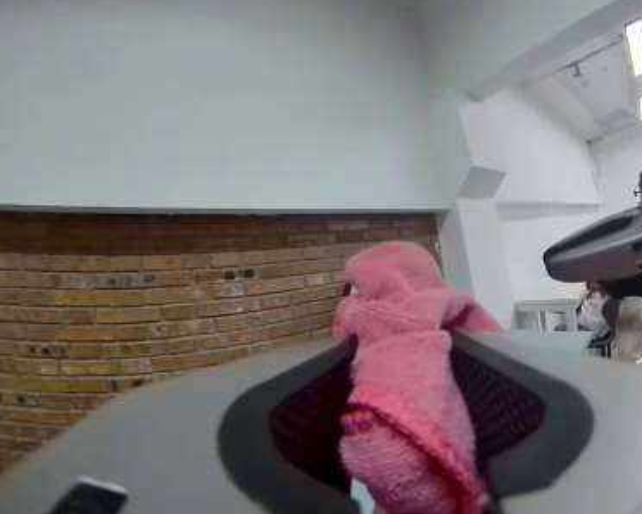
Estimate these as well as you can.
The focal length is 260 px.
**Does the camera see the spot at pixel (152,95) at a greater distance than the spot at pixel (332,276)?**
No

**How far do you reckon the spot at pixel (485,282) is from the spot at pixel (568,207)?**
272.5 cm

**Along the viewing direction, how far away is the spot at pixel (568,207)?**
244.8 cm

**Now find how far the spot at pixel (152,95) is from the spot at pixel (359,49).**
108.1 cm

